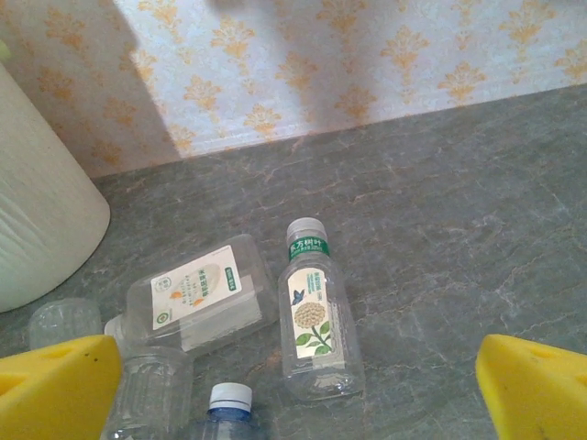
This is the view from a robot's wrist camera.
Operator: Suppose a gap were cut just big enough for the bottle seen at 321,353 to drop through. Could the white cap seen at 229,394 be dropped through it?
Robot: yes
Operator: Centered and lined up on top of the white cap seen at 229,394, would the bottle seen at 321,353 extend past both ends of it?
Robot: yes
